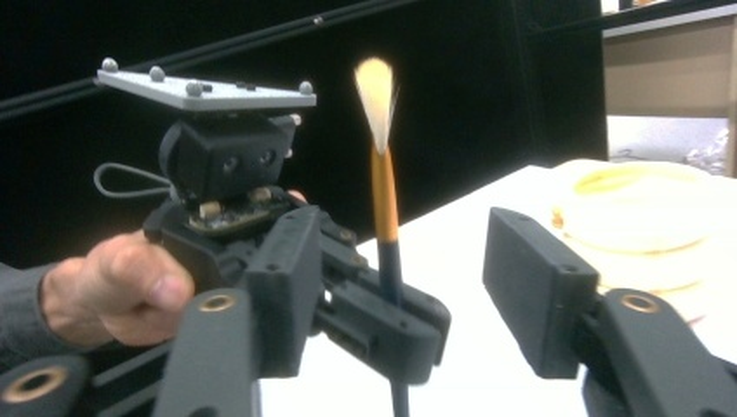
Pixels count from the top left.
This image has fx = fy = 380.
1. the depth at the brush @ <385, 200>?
4.8 inches
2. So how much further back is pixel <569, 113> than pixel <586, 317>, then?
53.1 inches
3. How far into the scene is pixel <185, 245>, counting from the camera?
6.1 inches
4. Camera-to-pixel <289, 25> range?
42.8 inches
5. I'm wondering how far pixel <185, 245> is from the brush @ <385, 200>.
3.5 inches
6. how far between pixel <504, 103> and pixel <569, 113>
10.1 inches
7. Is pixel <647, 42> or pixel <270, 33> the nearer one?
Pixel <270, 33>
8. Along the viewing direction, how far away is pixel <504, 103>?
55.0 inches
